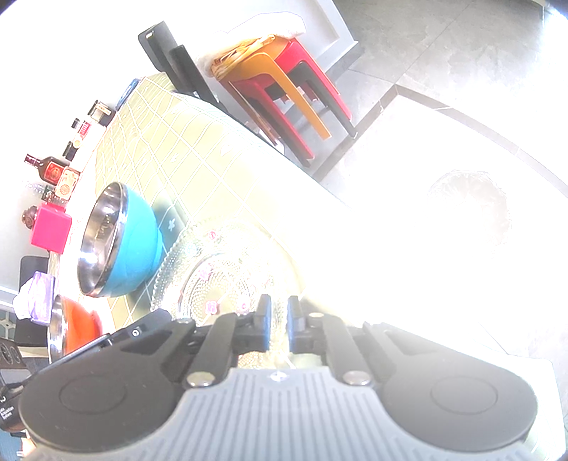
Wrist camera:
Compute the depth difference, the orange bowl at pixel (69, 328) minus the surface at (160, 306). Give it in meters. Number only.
0.055

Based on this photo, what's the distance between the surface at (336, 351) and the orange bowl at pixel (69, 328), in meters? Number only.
0.358

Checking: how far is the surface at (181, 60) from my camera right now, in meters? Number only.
0.401

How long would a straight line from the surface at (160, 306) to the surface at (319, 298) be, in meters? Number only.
0.131

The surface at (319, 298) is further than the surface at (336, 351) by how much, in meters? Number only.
0.089

